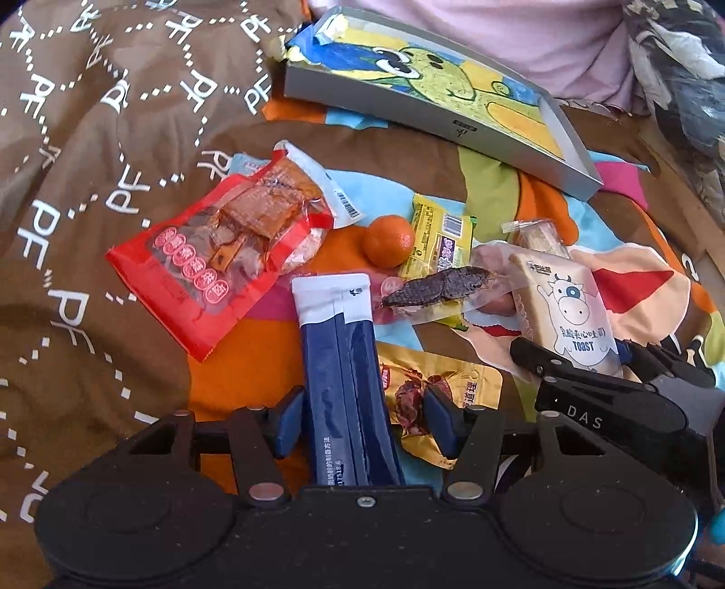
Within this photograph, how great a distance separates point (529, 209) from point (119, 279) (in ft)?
1.15

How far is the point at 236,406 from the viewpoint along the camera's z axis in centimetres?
13.5

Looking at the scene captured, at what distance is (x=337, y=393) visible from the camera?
5.24 inches

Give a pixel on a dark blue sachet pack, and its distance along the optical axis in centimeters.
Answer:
[342, 376], 13.9 centimeters

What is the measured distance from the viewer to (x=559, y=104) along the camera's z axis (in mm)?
419

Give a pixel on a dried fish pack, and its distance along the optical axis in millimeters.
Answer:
(437, 290), 220 millimeters

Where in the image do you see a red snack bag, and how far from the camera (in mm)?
[218,258], 162 mm

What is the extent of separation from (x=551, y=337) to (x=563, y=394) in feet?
0.26

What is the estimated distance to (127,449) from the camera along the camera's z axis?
6.4 cm

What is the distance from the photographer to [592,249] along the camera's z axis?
0.30 m

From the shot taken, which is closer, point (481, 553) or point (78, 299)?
point (481, 553)

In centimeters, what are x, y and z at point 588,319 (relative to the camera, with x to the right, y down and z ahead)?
(17.5, 0.5, 22.6)

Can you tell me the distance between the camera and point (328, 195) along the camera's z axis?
21.5cm

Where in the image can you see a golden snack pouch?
[453, 385]

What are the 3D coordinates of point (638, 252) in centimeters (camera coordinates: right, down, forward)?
(30.7, -6.8, 28.7)

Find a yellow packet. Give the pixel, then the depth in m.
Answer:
[442,236], 0.252 m

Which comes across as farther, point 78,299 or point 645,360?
point 645,360

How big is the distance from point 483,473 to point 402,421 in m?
0.08

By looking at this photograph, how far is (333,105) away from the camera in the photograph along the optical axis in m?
0.27

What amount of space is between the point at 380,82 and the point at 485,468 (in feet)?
1.22

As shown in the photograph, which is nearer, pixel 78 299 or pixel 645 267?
pixel 78 299

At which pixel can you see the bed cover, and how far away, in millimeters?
(91,272), 124 millimeters

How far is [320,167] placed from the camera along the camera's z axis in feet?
0.75
